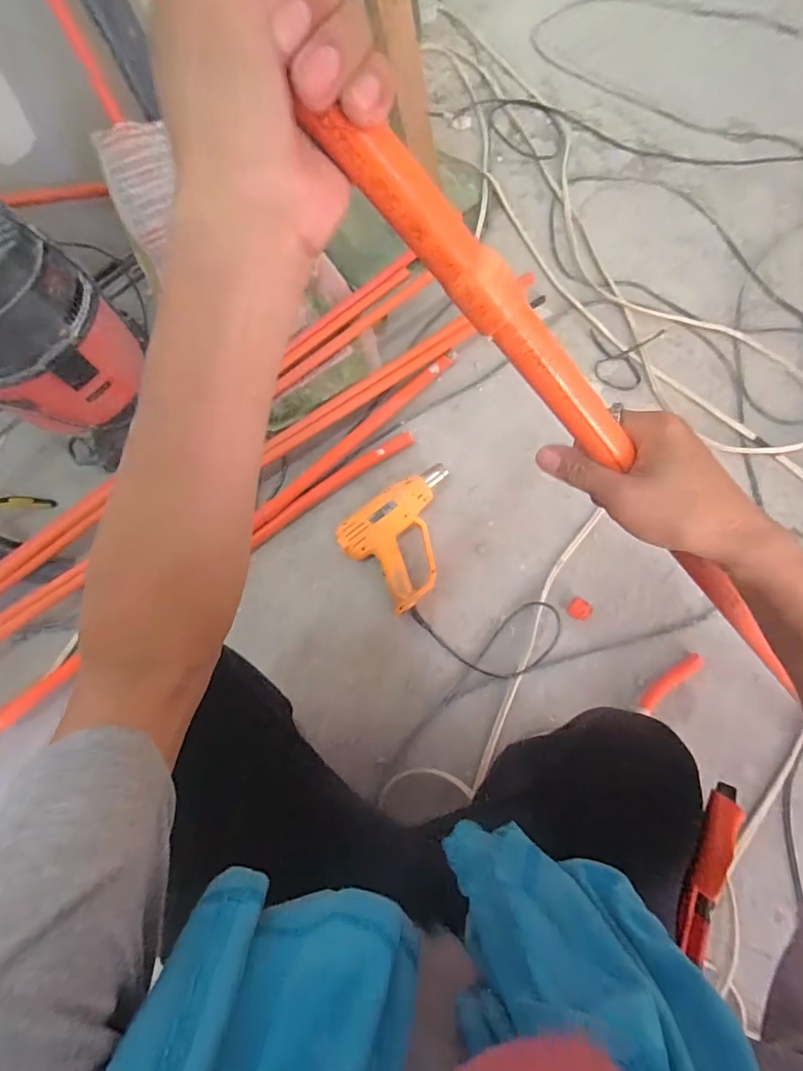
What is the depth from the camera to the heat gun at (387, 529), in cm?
79.7
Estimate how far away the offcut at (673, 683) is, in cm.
72.0
